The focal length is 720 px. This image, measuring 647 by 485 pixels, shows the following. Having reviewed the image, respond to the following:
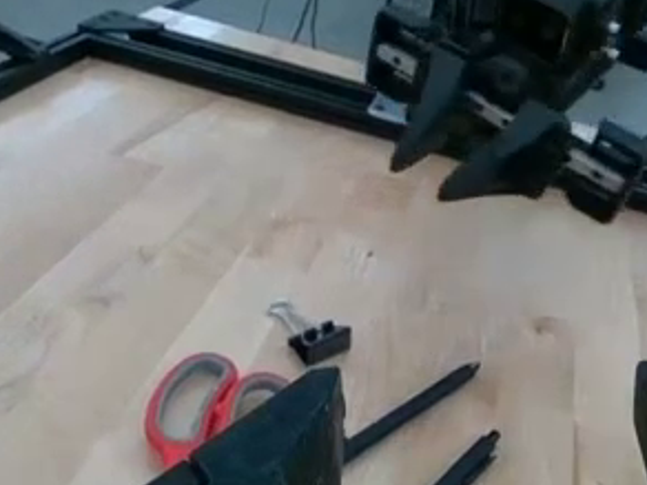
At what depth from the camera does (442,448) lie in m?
0.374

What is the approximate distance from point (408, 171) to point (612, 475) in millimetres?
331

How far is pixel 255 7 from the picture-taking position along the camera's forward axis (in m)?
3.569

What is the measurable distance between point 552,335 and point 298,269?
0.178m

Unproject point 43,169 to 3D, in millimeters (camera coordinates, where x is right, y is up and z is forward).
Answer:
(-199, 52, 548)

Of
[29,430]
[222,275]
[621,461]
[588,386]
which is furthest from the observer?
[222,275]

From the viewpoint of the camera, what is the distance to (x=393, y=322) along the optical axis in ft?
1.497

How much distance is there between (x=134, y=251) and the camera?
0.482 meters

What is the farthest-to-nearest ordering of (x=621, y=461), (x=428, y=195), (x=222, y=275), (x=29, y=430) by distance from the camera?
(x=428, y=195), (x=222, y=275), (x=621, y=461), (x=29, y=430)

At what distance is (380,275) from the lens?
1.628ft

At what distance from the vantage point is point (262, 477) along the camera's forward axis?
0.235ft

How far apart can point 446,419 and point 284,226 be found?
0.200m

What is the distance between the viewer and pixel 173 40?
750mm

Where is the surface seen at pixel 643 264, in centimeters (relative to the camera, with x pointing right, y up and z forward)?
(26.2, -1.8, 55.8)

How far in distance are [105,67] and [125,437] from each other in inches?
17.61

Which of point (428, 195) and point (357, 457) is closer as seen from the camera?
point (357, 457)

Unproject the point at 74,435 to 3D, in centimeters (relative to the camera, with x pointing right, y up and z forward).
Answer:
(-11.6, -9.2, 35.4)

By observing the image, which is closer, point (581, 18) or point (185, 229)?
point (581, 18)

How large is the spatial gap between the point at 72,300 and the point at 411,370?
0.659 ft

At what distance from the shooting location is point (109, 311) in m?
0.430

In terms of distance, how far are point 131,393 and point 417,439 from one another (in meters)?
0.150

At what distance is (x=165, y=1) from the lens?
3510mm
